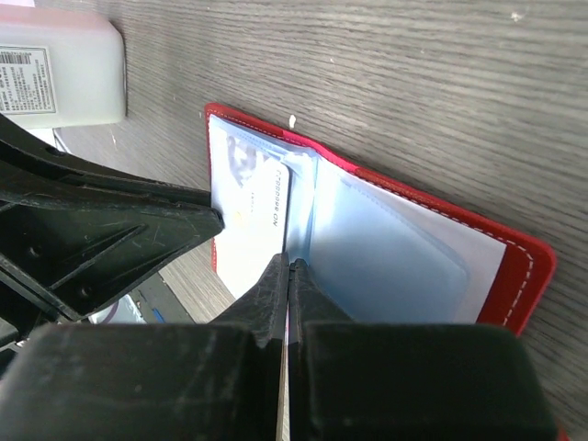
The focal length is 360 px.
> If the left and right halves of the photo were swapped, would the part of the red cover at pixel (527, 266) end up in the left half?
Yes.
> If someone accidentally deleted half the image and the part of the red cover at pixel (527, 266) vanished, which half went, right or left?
Right.
